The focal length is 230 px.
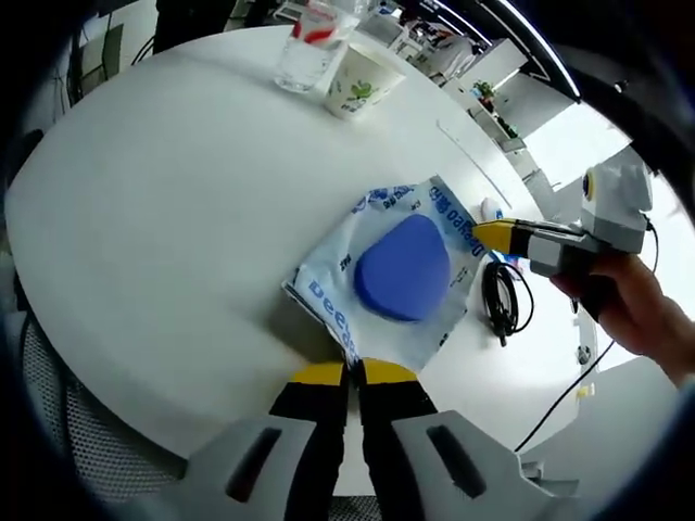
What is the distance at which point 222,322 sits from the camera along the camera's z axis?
0.10m

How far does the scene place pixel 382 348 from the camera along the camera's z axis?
0.475 ft

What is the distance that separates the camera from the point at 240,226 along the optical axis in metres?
0.13

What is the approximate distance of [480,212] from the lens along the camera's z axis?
0.33 metres

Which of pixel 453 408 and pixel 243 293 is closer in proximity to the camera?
pixel 243 293

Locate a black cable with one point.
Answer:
(503, 301)

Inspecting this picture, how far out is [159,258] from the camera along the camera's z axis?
3.69 inches

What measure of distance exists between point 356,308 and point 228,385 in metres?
0.09

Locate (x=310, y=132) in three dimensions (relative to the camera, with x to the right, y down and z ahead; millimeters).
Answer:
(-42, -118, 189)

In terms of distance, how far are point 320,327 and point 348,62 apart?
0.23m

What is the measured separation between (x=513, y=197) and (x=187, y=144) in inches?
29.73

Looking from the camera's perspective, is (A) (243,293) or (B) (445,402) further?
(B) (445,402)

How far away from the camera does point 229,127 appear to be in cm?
14.5

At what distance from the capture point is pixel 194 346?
0.298ft

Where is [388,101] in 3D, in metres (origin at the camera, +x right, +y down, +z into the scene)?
(0.057, -0.267, 0.320)

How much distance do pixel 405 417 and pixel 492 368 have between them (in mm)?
216

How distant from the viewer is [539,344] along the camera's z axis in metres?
0.32

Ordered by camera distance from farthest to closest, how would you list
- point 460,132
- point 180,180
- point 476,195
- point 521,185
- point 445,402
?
1. point 521,185
2. point 460,132
3. point 476,195
4. point 445,402
5. point 180,180
